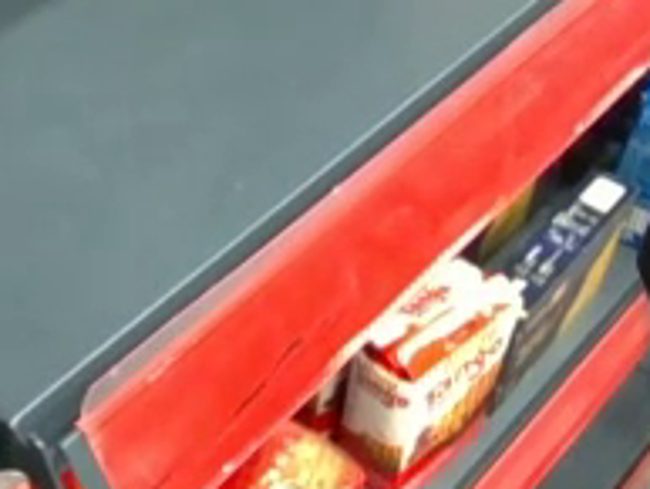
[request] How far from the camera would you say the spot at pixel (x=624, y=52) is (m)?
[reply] Roughly 0.424 m from the viewpoint.
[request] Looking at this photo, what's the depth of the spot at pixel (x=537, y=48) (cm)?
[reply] Maybe 38.2 cm.
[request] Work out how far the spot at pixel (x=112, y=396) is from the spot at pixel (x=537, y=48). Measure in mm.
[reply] About 193 mm apart.
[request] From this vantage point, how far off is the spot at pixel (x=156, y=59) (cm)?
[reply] Looks like 35.8 cm.
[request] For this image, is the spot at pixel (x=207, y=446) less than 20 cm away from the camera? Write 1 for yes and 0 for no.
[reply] 0
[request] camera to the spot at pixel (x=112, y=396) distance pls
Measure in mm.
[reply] About 265 mm from the camera.
